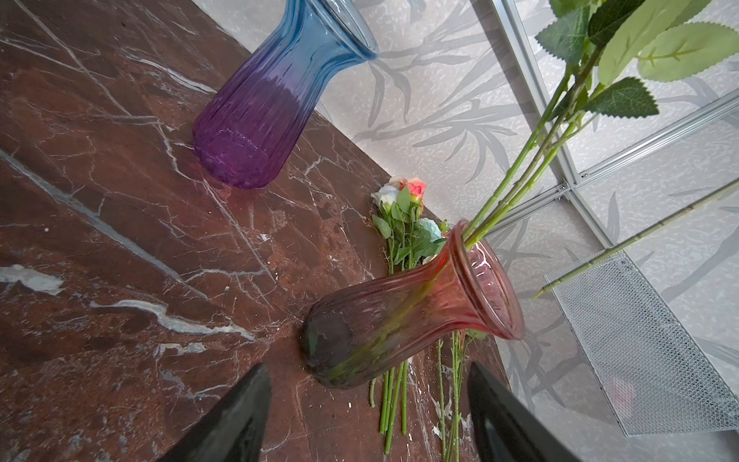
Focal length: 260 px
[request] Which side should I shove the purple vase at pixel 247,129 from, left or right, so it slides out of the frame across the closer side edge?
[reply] Right.
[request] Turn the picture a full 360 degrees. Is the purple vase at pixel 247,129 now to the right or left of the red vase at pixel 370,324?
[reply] Left.
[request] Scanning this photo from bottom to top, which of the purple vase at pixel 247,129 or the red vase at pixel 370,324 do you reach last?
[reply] The purple vase.
